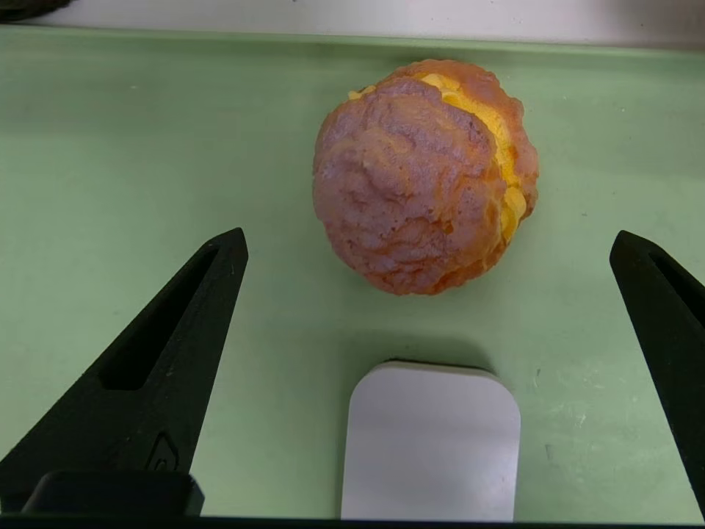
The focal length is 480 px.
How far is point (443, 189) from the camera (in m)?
0.131
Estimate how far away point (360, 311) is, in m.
0.194
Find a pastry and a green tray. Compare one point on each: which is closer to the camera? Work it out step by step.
Pastry: at (426, 176), depth ≈ 12.9 cm
Green tray: at (59, 148), depth ≈ 20.3 cm
Compare the depths: 12.9 < 20.3
Closer to the camera: pastry
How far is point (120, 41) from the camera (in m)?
0.193
